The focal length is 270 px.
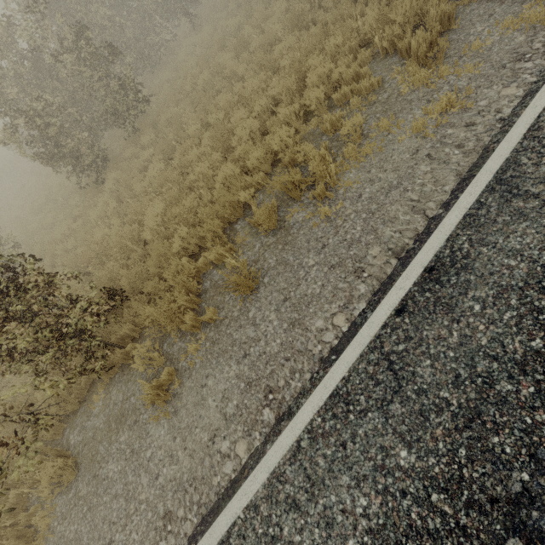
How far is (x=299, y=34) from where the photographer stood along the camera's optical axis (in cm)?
826

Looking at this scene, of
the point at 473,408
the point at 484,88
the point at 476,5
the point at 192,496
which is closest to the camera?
the point at 473,408

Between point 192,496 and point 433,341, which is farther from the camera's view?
point 192,496

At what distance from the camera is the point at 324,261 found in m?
4.03

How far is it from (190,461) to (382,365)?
2.82 meters

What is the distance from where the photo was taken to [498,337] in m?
2.44

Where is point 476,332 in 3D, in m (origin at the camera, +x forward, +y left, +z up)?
(2.54, -1.90, -0.56)

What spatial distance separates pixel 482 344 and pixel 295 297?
219cm

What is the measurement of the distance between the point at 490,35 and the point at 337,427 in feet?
21.0

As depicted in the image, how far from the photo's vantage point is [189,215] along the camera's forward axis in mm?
6254

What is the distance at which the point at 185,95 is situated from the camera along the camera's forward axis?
1115 cm

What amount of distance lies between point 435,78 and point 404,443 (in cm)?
545

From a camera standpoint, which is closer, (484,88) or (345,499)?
(345,499)

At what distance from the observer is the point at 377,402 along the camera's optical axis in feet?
8.85

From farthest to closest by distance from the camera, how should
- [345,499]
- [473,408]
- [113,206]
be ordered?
1. [113,206]
2. [345,499]
3. [473,408]

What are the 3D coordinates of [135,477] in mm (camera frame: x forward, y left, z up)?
(3924, 1968, -2949)

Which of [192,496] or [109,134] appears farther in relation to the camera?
[109,134]

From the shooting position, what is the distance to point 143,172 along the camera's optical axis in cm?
932

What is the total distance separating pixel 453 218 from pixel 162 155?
880 cm

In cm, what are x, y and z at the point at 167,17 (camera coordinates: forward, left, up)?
(1434, 553, 1342)

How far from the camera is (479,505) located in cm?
203

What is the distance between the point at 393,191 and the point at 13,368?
6.42 metres

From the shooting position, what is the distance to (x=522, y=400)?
2172 millimetres
